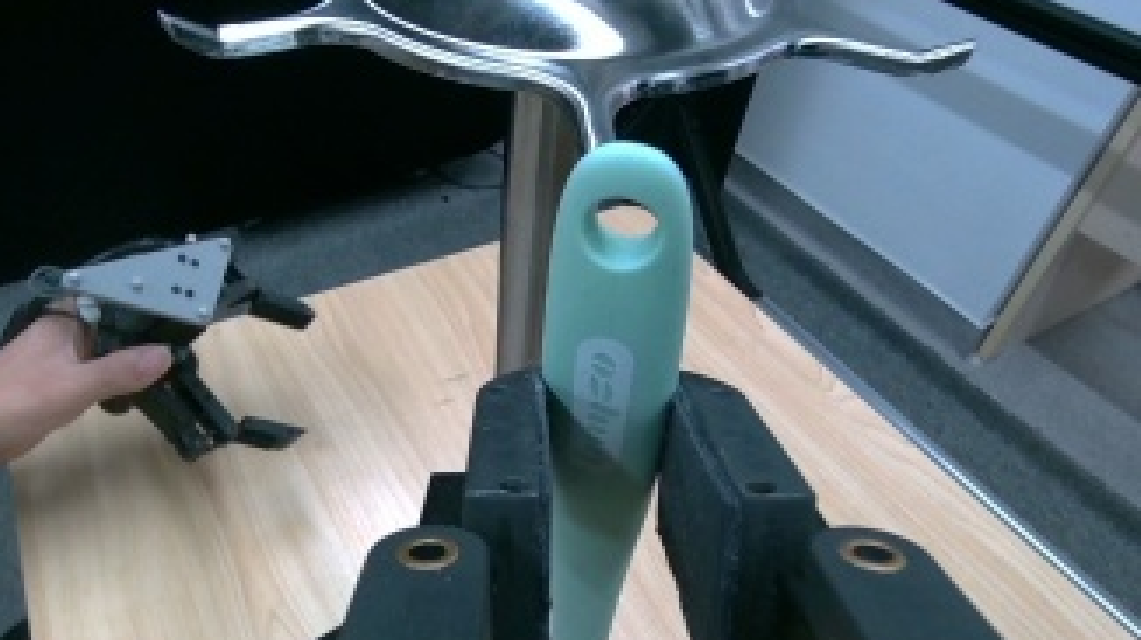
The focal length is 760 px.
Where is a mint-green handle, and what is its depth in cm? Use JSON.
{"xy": [617, 274], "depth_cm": 8.9}
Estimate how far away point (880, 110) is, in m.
1.50
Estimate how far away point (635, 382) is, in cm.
9.7
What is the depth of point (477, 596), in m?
0.06
